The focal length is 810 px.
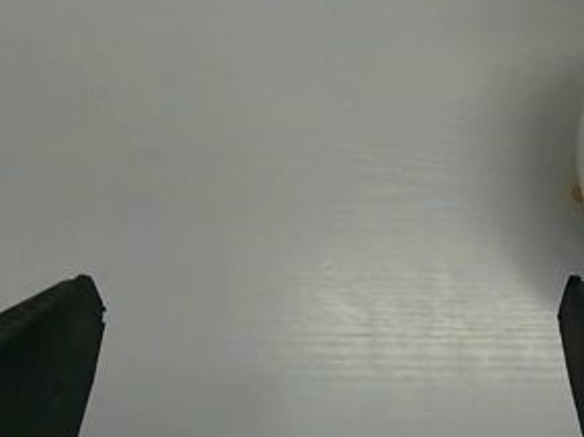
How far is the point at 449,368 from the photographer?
0.366 metres

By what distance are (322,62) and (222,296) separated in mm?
121

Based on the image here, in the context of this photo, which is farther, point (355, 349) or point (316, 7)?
point (316, 7)

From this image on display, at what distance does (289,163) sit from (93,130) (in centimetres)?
8.9

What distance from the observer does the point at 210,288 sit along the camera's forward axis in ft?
1.182

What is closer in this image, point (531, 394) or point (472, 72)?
point (531, 394)

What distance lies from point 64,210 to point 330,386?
0.140 metres

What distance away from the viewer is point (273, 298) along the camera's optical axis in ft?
1.190

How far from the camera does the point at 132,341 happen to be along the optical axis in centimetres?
35.2

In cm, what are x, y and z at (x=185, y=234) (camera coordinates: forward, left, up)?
(36.3, 4.7, -0.7)

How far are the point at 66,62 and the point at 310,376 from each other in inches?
7.03

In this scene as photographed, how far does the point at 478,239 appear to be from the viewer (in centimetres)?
37.9

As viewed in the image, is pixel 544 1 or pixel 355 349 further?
pixel 544 1

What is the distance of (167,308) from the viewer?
35.6 centimetres

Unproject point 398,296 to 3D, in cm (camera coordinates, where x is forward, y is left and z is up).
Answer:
(37.0, -5.0, -3.6)

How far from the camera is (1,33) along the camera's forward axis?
37.0cm

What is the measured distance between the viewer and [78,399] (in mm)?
145

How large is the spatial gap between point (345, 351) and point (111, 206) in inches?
4.80

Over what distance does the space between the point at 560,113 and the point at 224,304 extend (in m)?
0.193

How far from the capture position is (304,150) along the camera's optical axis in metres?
0.377

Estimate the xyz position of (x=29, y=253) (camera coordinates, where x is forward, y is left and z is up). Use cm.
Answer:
(35.4, 11.1, -1.5)
